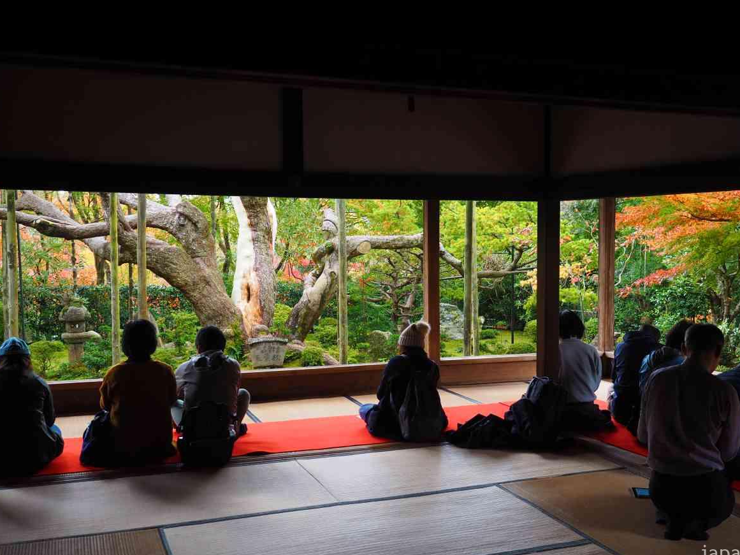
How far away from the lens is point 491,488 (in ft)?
14.3

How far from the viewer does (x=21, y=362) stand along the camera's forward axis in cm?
468

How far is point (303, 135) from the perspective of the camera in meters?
6.26

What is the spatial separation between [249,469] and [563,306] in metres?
7.55

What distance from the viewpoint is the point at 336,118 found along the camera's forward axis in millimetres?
6390

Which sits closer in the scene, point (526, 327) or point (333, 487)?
point (333, 487)

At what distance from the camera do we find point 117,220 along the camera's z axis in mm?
9554

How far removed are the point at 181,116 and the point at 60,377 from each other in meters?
6.06

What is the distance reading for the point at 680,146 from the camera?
5.85 m

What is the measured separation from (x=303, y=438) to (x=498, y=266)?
6.88 meters

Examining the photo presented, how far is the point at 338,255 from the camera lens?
10.2 metres

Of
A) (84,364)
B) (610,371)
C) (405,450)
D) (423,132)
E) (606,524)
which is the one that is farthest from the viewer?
(84,364)

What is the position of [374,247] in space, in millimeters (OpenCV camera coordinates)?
(72, -470, 11226)

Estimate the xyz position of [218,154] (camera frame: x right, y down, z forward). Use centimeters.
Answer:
(-126, -102, 599)

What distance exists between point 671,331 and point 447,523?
98.3 inches

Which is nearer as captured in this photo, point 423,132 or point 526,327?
point 423,132

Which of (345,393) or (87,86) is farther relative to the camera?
(345,393)

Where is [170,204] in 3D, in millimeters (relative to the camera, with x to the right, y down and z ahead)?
(-3033, -1107, 10996)

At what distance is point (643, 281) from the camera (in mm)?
9718

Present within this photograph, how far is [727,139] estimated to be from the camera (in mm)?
5531

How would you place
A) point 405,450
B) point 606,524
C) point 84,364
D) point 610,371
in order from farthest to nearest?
point 84,364, point 610,371, point 405,450, point 606,524

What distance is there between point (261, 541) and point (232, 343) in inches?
301

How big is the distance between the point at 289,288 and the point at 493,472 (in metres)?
7.29
